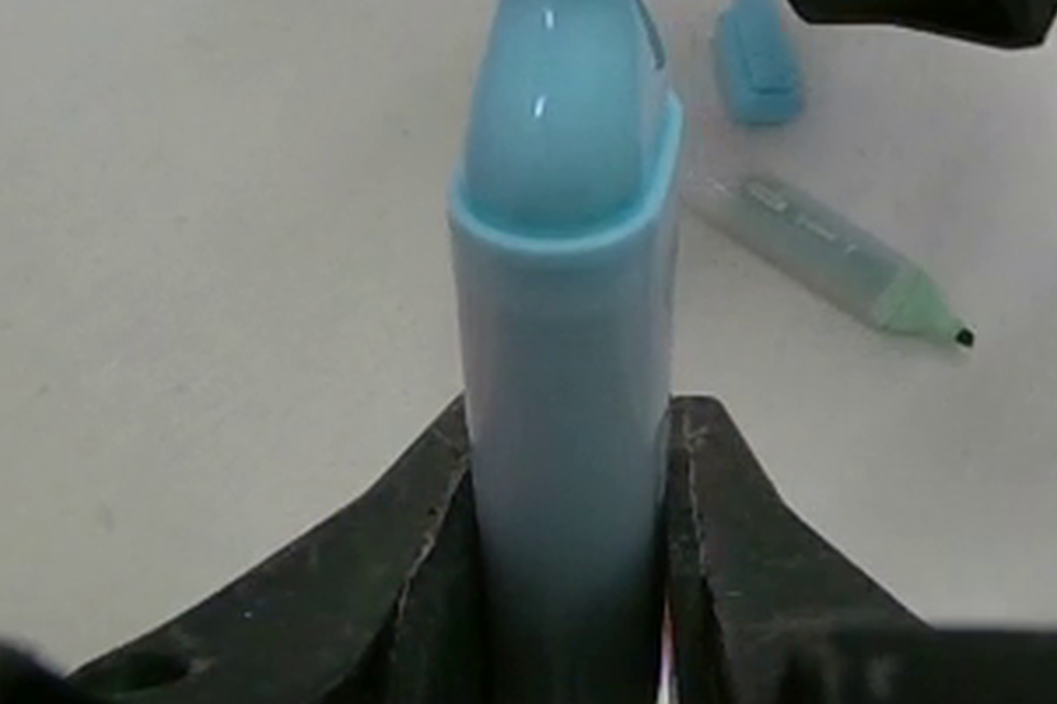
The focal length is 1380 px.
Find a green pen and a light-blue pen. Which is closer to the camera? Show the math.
Green pen: at (775, 218), depth ≈ 42.5 cm
Light-blue pen: at (565, 201), depth ≈ 8.5 cm
Comparison: 8.5 < 42.5
Closer to the camera: light-blue pen
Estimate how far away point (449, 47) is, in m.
0.451
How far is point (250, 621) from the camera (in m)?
0.084
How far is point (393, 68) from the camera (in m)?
0.443
